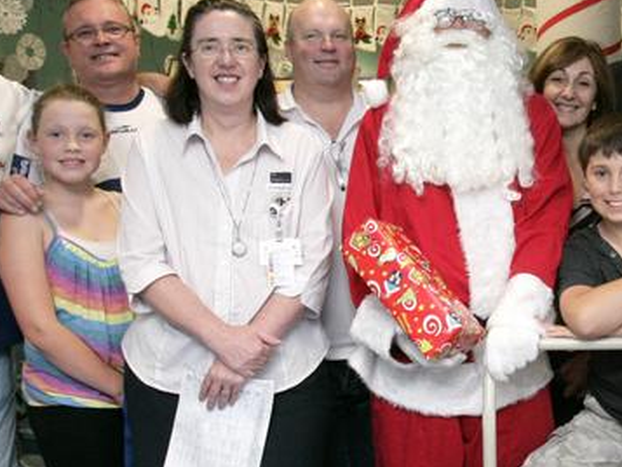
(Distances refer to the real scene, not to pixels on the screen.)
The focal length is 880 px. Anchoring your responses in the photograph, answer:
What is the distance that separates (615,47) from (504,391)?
3.00m

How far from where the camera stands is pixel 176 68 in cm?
252

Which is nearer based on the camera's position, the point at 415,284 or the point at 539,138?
the point at 415,284

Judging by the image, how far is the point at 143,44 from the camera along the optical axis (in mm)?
6419

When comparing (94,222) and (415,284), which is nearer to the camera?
(415,284)

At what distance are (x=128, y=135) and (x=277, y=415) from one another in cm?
122

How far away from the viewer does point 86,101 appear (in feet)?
8.58

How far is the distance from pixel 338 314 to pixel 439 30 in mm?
941

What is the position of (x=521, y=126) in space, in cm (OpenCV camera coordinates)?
(64, -32, 264)

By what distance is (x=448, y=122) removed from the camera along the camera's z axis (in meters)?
2.66

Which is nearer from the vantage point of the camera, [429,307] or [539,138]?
[429,307]

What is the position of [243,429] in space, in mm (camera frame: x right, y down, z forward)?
(-181, 523, 2330)

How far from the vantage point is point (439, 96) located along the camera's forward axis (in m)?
2.72

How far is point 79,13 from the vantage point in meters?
3.12

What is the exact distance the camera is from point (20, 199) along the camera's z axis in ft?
8.11

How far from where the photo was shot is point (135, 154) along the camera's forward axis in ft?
7.94

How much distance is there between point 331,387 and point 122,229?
2.40ft

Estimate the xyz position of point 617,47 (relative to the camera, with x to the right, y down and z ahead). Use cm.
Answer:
(169, -102, 482)

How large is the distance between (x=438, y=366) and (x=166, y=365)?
0.74m

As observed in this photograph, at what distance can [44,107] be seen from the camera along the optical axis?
2.60m

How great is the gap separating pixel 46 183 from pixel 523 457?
1598mm
